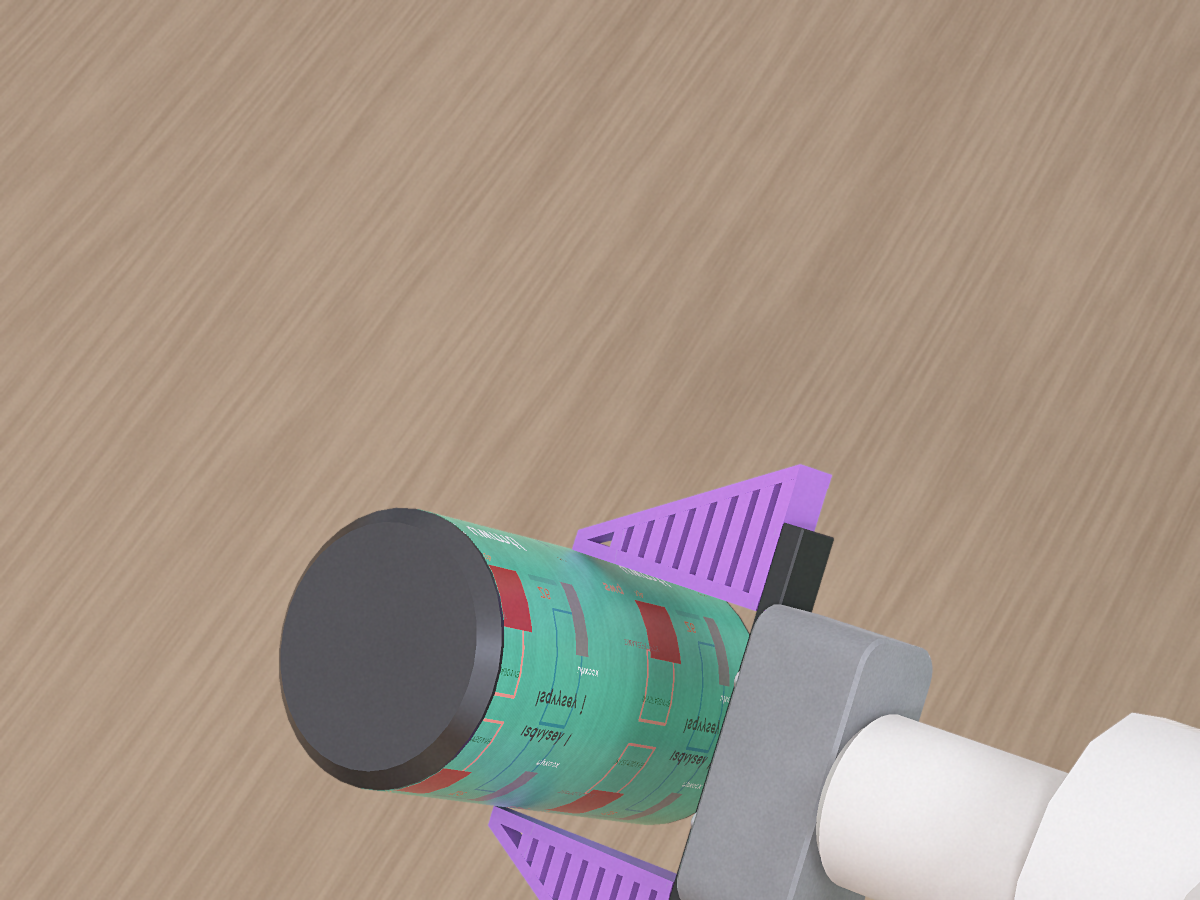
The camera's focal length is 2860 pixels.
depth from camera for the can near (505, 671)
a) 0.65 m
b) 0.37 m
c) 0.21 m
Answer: a
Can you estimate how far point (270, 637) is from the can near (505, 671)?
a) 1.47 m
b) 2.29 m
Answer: a
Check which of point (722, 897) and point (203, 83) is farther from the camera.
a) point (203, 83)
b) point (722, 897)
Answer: a
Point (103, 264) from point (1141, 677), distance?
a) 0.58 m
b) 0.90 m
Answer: b
